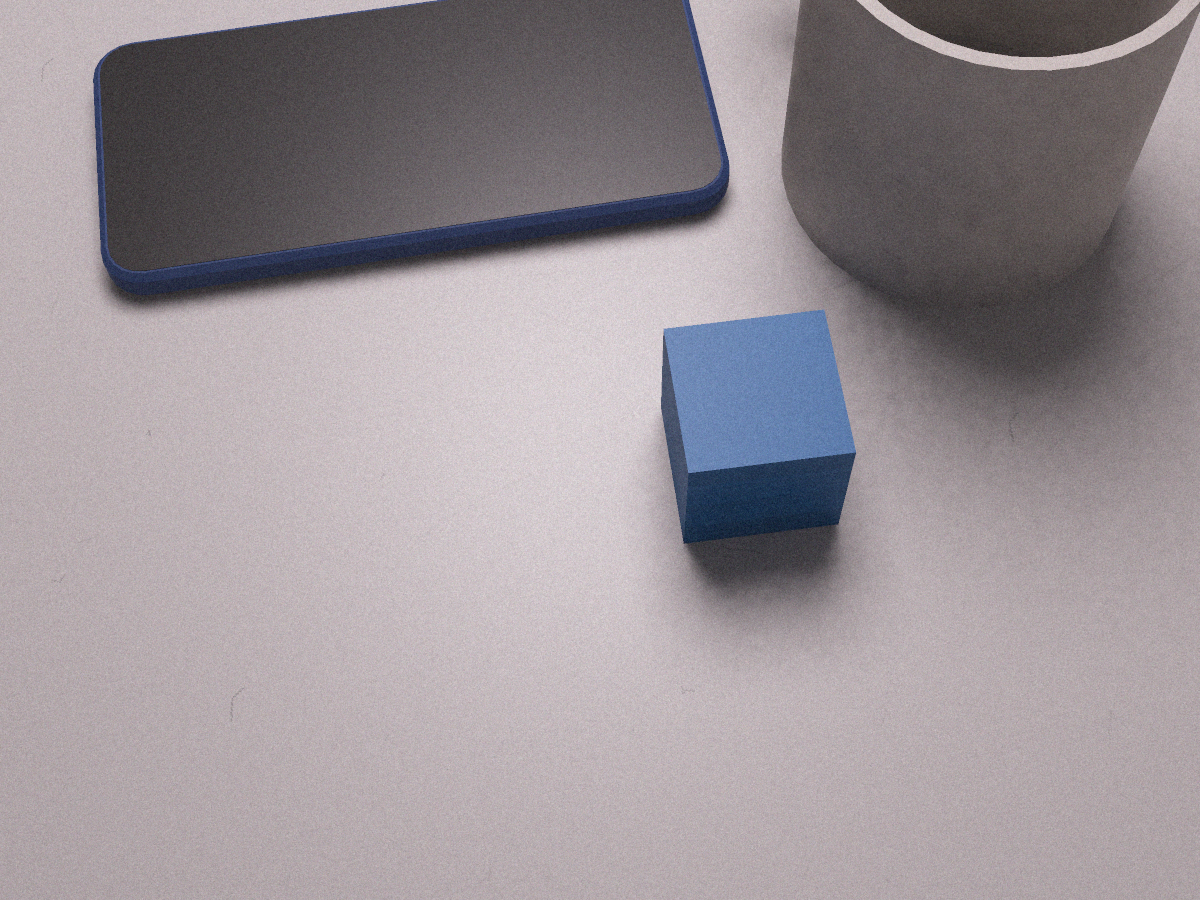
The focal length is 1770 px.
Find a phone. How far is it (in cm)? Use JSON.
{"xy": [398, 136], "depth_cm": 40.4}
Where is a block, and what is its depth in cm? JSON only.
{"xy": [755, 426], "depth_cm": 34.0}
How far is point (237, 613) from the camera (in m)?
0.359
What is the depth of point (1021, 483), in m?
0.370
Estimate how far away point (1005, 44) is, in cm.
41.8
